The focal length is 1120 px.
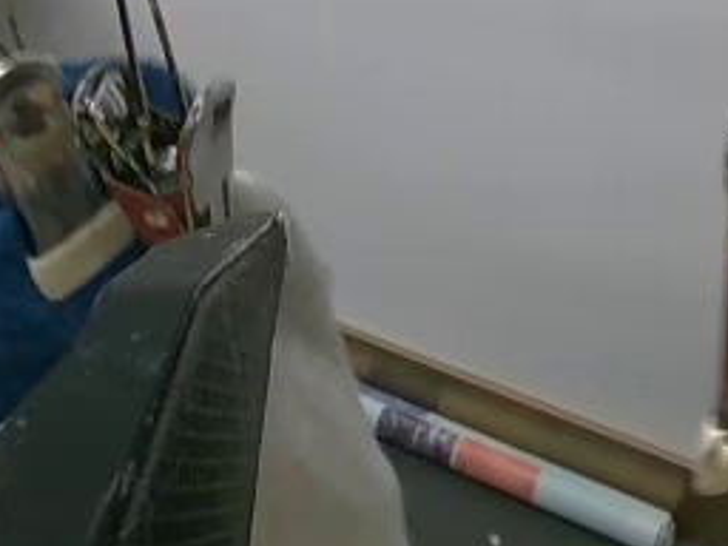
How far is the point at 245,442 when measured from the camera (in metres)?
0.092

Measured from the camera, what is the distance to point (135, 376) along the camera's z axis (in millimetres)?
76

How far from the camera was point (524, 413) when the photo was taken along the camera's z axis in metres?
1.202

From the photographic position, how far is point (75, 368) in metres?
0.078

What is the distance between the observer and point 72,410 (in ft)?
0.242

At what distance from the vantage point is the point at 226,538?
86 mm

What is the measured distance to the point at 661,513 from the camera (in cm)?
114.6
